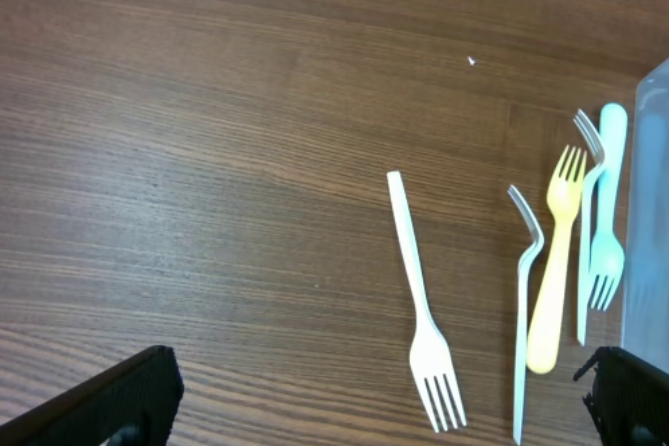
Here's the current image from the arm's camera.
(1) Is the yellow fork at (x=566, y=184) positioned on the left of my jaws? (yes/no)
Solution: No.
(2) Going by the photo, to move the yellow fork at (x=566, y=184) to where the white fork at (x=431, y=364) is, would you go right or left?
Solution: Left.
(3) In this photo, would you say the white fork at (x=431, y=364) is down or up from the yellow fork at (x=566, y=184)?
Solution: Down.
